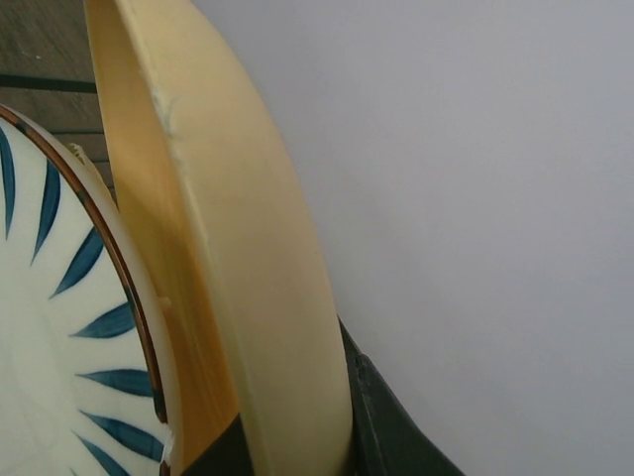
The spot at pixel 602,16 lies at roughly 10.1 inches from the camera.
Relative to the camera, the spot at pixel 461,340 sits at a depth of 15.5 inches.
The camera is separated from the spot at pixel 390,41 by 13.1 inches.
The scene depth at the spot at pixel 344,134 is 15.3 inches.
In this image, the depth of the spot at pixel 605,188 is roughly 11.3 inches.
